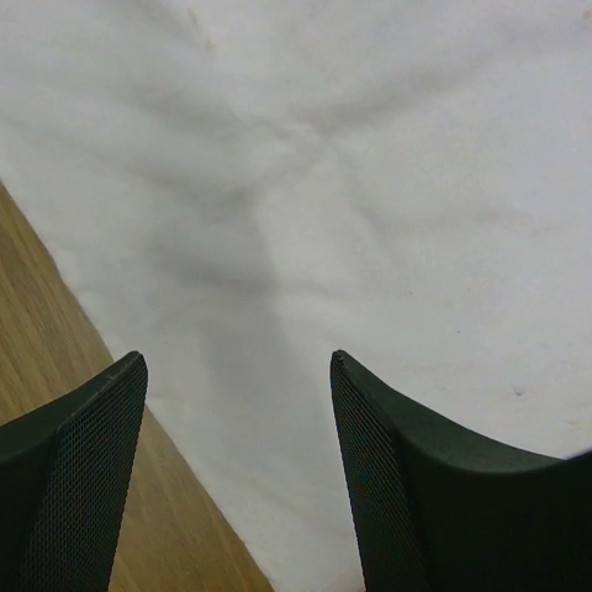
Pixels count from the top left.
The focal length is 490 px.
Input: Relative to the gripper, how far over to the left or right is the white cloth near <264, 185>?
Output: 0.011 metres to the right.
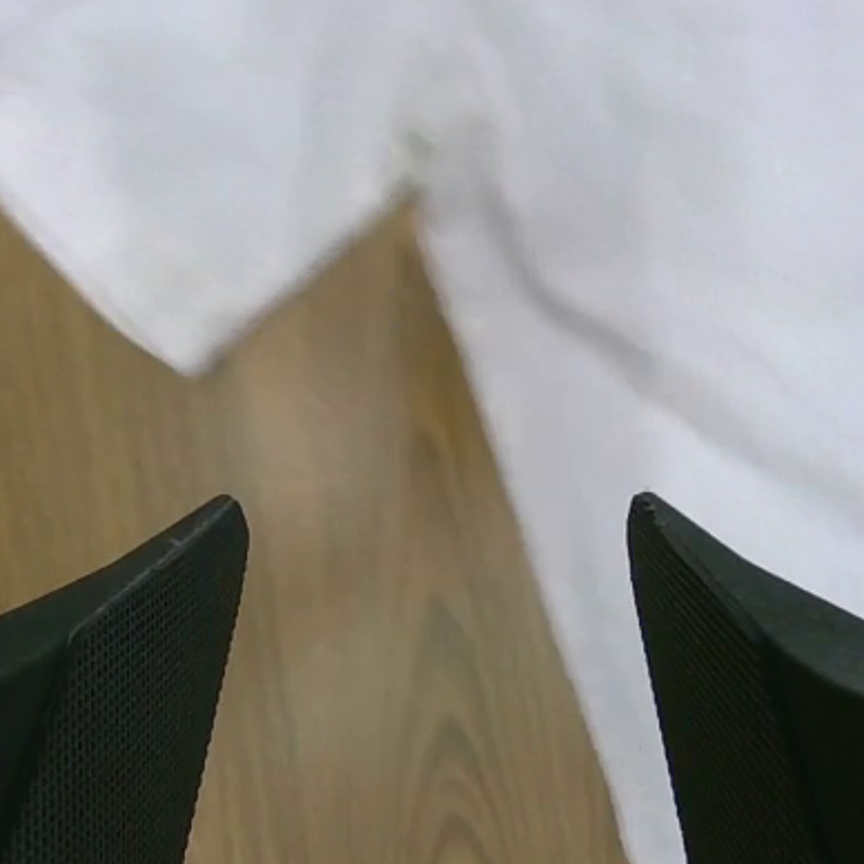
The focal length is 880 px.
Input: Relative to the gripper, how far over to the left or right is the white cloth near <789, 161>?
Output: 0.081 metres to the right.
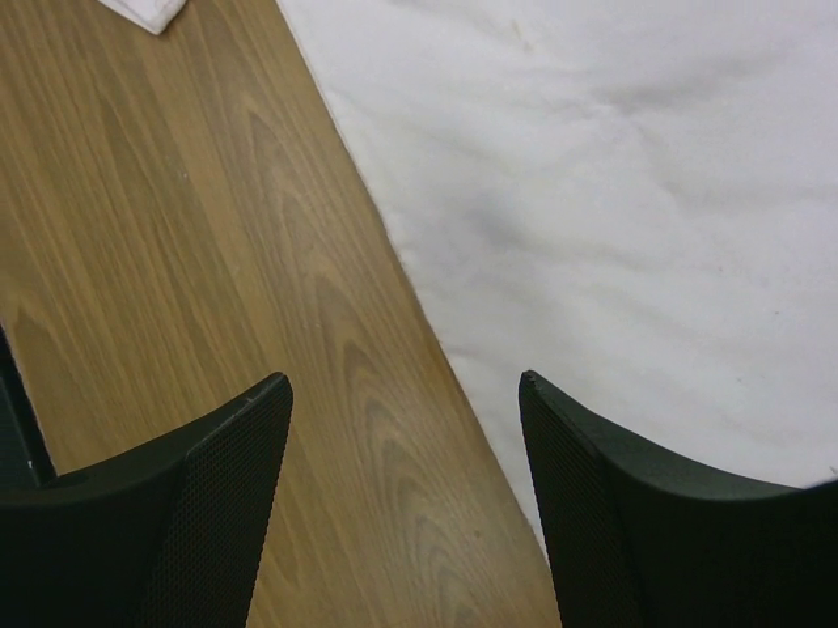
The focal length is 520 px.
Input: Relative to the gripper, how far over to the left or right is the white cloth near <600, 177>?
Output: 0.086 metres to the right.
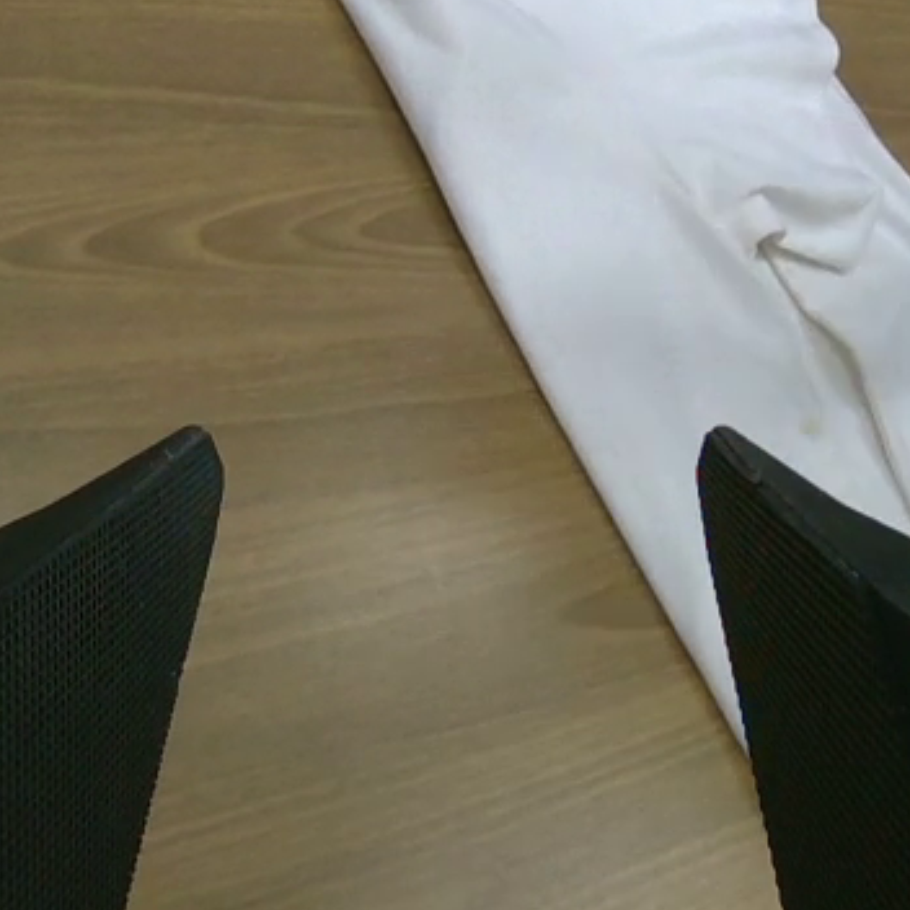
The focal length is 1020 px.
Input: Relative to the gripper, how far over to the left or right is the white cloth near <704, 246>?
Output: 0.091 metres to the right.
